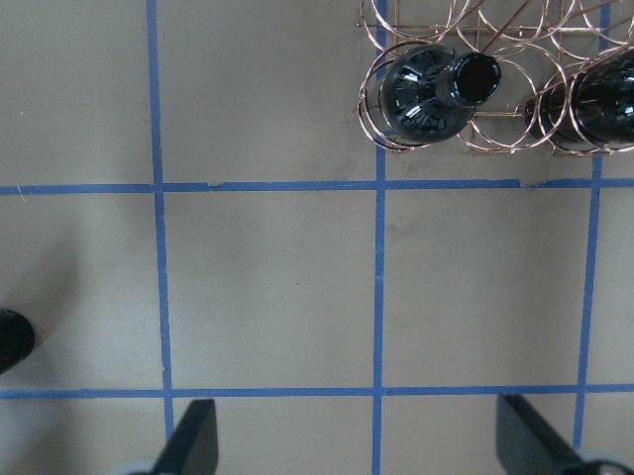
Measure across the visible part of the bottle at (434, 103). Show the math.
Actual size ~ 6.9 cm
Endpoints: (427, 144), (446, 48)
Apparent size = sqrt((446 - 427)**2 + (144 - 48)**2) = 98 px
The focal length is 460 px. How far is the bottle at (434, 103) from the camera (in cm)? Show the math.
Depth = focal length * actual size / apparent size = 460 * 6.9 / 98 = 32.4 cm
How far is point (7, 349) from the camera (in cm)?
48.3
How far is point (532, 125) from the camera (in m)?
0.447
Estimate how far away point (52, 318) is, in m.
0.529
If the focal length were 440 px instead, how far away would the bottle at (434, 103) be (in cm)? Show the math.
Depth = focal length * actual size / apparent size = 440 * 6.9 / 98 = 31.0 cm
